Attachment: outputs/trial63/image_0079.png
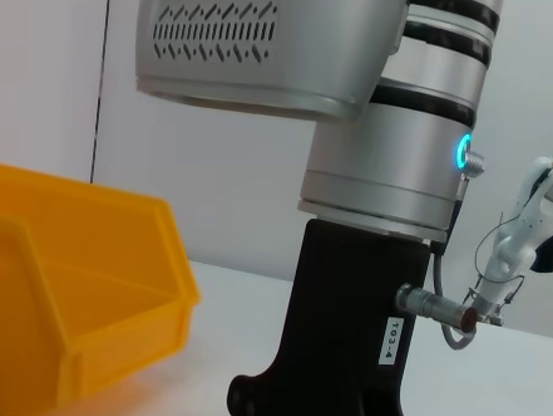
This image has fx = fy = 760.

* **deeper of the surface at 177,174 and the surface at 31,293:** the surface at 177,174
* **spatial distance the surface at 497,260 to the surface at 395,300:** 1762 mm
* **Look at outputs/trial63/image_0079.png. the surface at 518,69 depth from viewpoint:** 2229 mm
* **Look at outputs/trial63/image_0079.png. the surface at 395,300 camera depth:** 249 mm
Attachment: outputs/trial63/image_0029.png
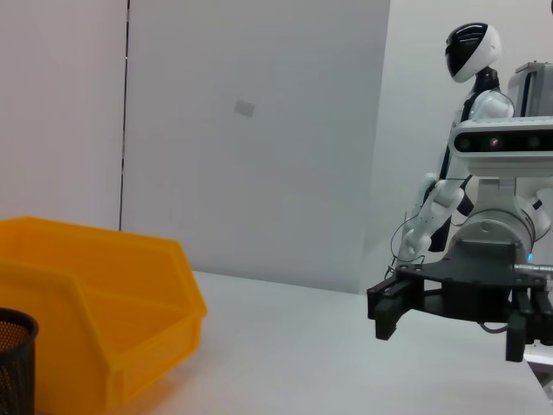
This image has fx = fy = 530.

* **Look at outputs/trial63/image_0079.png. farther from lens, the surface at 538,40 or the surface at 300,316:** the surface at 538,40
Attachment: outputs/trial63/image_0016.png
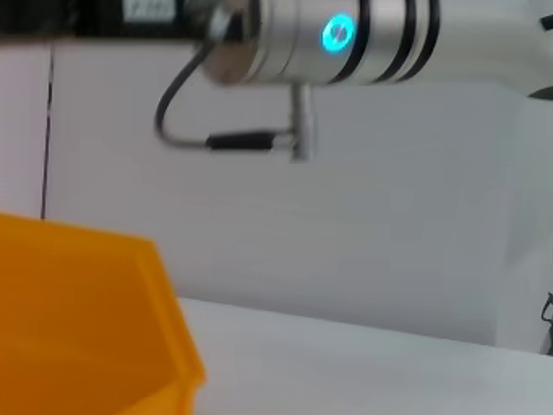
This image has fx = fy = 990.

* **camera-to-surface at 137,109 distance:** 841 mm
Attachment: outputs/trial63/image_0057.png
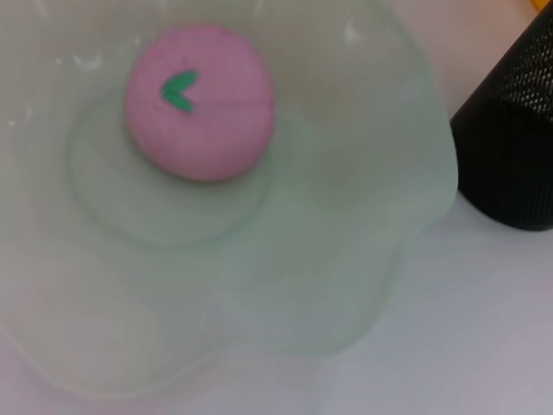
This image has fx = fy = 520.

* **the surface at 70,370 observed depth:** 193 mm
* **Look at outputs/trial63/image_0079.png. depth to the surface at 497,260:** 1932 mm
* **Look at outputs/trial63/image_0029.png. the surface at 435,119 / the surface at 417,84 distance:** 163 mm
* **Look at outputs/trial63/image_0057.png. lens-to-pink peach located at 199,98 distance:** 207 mm
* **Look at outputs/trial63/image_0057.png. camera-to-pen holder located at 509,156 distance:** 235 mm
